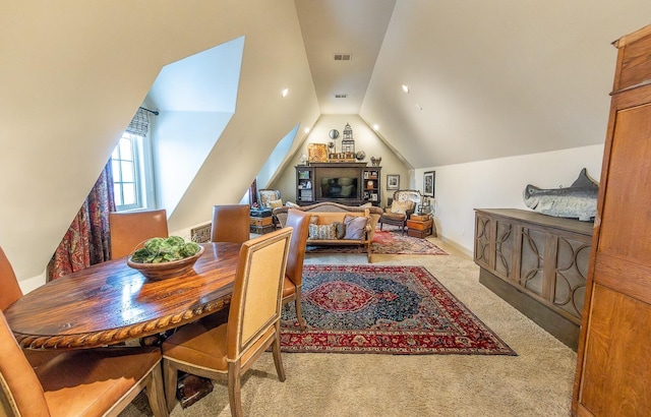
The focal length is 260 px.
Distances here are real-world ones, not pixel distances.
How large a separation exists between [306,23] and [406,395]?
381 cm

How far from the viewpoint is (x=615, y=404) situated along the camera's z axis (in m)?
1.18

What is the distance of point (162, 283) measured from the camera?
56.9 inches

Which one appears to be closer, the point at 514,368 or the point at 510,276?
the point at 514,368

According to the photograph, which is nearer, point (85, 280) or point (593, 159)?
point (85, 280)

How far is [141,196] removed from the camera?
3.47 meters

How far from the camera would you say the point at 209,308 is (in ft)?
3.97

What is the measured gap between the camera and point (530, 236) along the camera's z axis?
2.39 metres

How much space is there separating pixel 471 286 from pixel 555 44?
7.99ft

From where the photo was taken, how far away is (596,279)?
1.27 m

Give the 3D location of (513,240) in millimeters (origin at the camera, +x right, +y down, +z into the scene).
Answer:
(1854, 317, 2605)

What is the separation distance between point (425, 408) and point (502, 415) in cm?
41

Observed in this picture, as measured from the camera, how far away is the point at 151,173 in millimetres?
3490

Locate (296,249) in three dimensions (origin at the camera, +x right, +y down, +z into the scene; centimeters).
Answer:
(-23, 33, 211)

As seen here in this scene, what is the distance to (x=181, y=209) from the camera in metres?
3.82

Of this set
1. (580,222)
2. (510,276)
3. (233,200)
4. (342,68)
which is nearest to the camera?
(580,222)

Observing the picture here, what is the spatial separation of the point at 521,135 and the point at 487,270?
1591mm

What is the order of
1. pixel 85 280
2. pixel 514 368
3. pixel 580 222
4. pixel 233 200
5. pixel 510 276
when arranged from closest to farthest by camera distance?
pixel 85 280 < pixel 514 368 < pixel 580 222 < pixel 510 276 < pixel 233 200

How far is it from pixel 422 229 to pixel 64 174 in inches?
215

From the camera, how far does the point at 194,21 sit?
1.99 metres

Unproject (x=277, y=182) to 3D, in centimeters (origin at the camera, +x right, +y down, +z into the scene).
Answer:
(-151, -81, 823)

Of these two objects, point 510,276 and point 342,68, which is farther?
point 342,68

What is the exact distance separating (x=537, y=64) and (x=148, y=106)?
4.07 metres
